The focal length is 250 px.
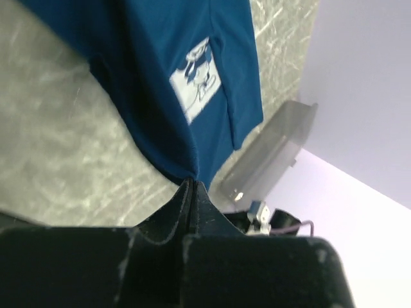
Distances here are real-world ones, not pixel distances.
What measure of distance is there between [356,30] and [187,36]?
18.80 inches

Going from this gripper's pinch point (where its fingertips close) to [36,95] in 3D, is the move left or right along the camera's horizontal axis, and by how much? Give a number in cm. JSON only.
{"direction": "left", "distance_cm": 14.7}

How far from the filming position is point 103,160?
1.101ft

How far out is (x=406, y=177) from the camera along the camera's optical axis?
791mm

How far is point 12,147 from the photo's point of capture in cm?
23.5

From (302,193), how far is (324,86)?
42.3cm

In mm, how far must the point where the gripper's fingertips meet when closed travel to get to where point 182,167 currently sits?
30

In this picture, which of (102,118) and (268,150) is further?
(268,150)

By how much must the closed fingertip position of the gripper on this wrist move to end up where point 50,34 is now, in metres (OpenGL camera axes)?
(-0.123, 0.120, -0.059)

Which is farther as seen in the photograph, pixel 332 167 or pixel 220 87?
pixel 332 167

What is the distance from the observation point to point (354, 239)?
871 millimetres

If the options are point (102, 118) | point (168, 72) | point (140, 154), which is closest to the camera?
point (102, 118)

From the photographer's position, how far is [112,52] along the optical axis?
0.227m

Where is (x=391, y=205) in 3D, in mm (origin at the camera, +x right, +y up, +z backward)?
(681, -180, -905)

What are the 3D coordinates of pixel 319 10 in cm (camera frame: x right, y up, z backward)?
(27.7, 35.2, -60.3)

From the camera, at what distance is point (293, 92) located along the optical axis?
2.717 ft

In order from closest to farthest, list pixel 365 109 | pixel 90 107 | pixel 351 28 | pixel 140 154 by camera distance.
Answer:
1. pixel 90 107
2. pixel 140 154
3. pixel 351 28
4. pixel 365 109

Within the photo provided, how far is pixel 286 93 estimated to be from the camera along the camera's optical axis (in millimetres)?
774

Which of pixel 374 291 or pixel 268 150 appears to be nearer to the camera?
pixel 268 150

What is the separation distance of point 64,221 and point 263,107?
54.5 cm

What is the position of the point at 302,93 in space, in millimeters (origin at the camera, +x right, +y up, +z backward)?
(329, 209, -839)

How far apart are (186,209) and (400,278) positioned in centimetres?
101.3

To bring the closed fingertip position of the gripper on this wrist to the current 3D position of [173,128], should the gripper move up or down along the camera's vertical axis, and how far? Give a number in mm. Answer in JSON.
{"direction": "up", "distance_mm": 38}

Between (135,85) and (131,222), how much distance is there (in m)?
0.321

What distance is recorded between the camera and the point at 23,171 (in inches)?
10.08

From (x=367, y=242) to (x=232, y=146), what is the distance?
62.7 cm

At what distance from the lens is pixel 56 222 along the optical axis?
33.1cm
